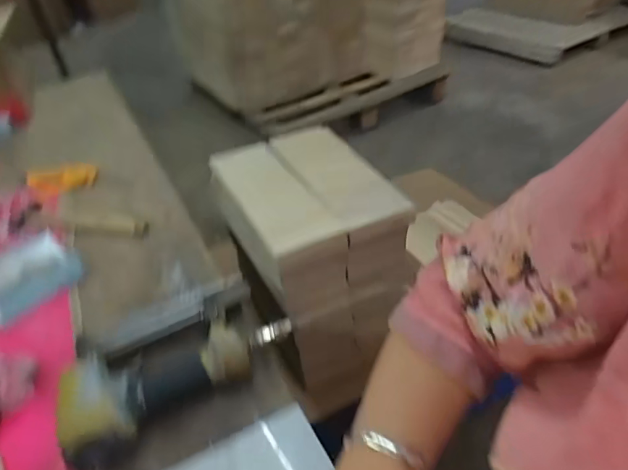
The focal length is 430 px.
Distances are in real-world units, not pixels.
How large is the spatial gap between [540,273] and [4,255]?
2.324 feet

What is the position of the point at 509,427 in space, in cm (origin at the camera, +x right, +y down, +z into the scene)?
(12.5, 12.4, 29.0)

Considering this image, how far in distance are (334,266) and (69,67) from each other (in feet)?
6.721

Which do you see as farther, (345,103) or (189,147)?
(345,103)

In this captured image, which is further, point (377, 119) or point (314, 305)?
point (377, 119)

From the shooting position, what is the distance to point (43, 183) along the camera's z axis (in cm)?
80.6

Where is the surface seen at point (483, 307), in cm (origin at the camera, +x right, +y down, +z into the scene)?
(11.0, 4.8, 29.4)

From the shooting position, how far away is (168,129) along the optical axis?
177.4 centimetres

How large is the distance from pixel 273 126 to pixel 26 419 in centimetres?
183.1

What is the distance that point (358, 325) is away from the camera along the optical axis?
70.5 centimetres

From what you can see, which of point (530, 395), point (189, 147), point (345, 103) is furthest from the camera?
point (345, 103)

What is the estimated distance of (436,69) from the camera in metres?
2.333

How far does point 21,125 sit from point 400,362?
1139 millimetres

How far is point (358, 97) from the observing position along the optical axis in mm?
2264

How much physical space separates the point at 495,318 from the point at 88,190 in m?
0.755

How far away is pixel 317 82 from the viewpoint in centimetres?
255.2

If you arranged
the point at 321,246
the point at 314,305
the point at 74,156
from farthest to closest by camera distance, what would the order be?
the point at 74,156, the point at 314,305, the point at 321,246

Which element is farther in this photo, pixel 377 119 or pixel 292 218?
pixel 377 119

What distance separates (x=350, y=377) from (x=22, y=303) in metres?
0.512

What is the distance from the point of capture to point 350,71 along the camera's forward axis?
8.482 feet

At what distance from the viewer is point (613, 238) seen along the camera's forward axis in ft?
0.681

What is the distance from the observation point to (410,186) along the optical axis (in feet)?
4.118

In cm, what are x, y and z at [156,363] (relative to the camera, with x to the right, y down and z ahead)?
(-17.5, 14.2, 46.9)
